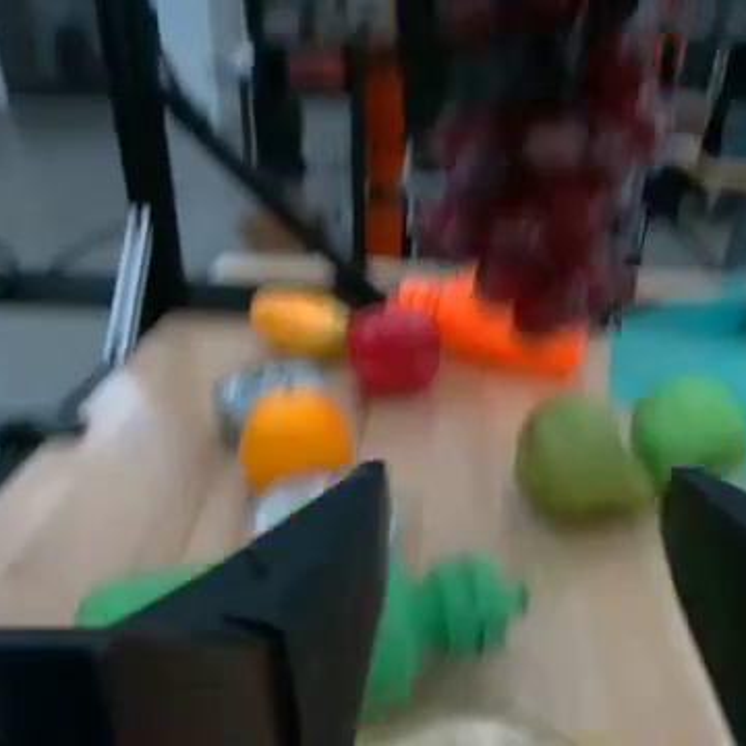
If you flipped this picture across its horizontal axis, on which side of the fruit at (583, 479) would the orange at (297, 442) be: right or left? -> left
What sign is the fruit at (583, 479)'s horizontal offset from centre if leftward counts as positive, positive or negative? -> negative
